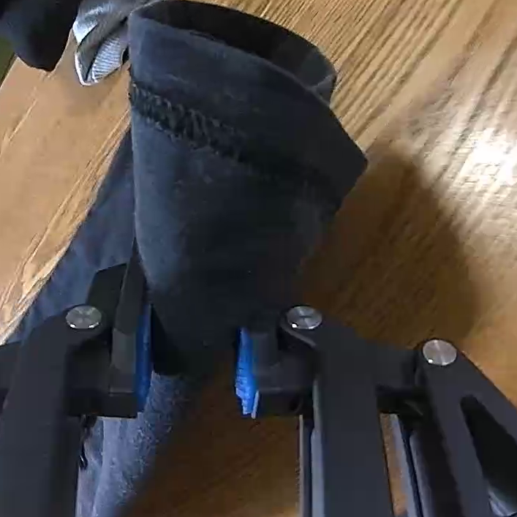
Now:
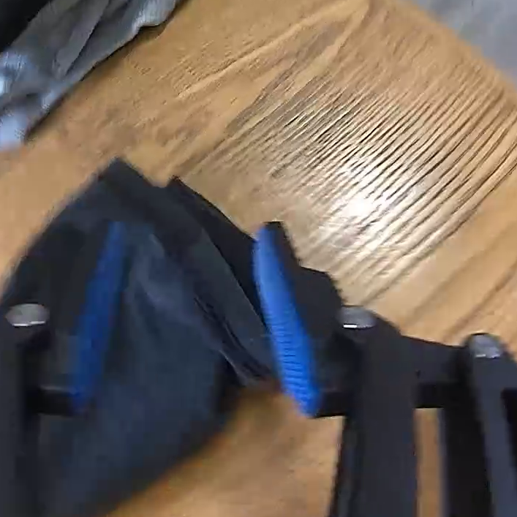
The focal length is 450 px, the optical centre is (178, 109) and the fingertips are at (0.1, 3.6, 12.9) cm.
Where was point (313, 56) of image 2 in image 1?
out of view
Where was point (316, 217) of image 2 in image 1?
[363, 6]
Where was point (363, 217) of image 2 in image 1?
out of view
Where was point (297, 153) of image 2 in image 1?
out of view
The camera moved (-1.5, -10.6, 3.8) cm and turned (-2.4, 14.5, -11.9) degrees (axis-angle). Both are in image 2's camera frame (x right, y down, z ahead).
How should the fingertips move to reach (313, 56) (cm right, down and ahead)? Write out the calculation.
Same point in image 1: out of view, so can't triangulate
Depth by eye ≈ 25.9 cm
Right of the camera ≈ 8.0 cm
Down from the camera ≈ -3.2 cm
From the fingertips = (right, down, depth) - fingertips = (8.0, -3.2, 25.9) - (0.1, 3.6, 12.9) = (7.9, -6.8, 13.0) cm
Between the fingers? no
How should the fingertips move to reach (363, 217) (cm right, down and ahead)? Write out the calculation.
Same point in image 1: out of view, so can't triangulate
Depth by eye ≈ 20.4 cm
Right of the camera ≈ 9.1 cm
Down from the camera ≈ 5.3 cm
From the fingertips = (right, down, depth) - fingertips = (9.1, 5.3, 20.4) - (0.1, 3.6, 12.9) = (9.0, 1.7, 7.5) cm
Between the fingers? no
